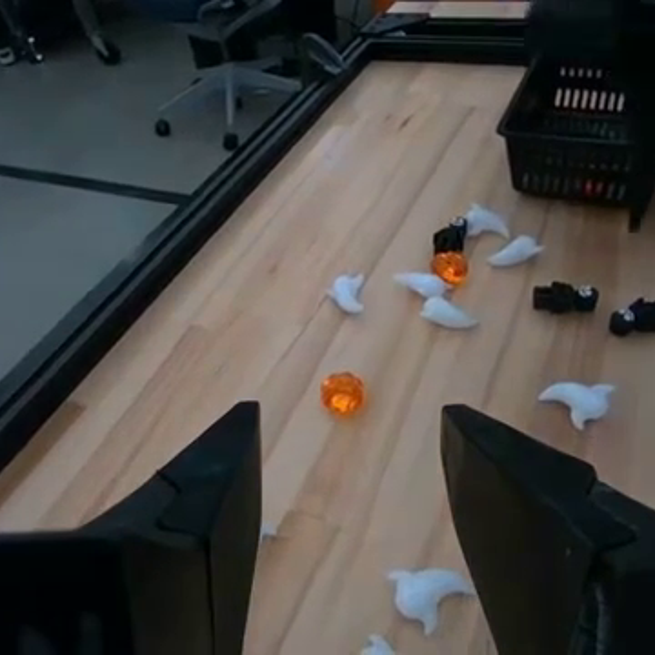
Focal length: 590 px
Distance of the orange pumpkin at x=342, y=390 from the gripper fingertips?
About 7.8 inches

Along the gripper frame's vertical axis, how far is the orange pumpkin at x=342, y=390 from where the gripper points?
Down 3.1 inches

